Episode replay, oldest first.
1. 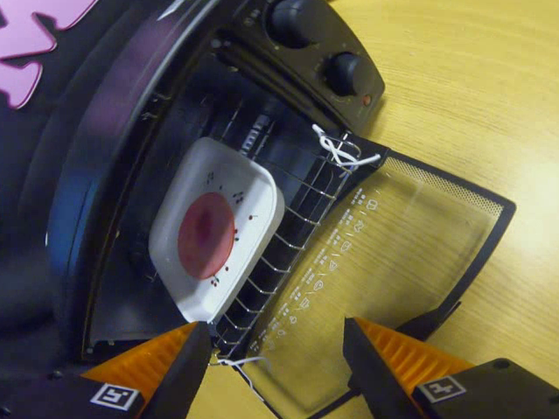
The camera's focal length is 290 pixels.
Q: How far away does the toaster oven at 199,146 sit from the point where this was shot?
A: 238 millimeters
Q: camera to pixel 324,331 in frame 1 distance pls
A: 233 millimeters
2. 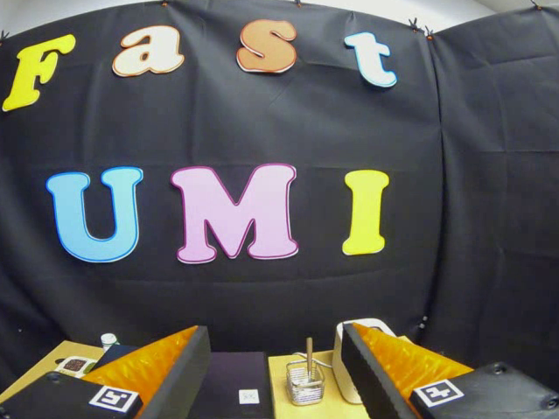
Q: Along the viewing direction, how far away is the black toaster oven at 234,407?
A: 315 millimeters
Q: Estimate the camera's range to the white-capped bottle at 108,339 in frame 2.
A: 515 millimeters
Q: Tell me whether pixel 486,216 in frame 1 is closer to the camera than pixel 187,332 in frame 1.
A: no
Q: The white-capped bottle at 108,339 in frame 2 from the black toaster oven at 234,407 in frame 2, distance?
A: 389 millimeters
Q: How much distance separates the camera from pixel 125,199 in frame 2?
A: 763 millimeters
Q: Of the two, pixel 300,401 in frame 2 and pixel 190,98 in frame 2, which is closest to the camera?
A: pixel 300,401 in frame 2
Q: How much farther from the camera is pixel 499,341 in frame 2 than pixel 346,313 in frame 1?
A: 461 millimeters
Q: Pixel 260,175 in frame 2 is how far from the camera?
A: 837 millimeters
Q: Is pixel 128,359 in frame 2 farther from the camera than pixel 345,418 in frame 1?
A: no
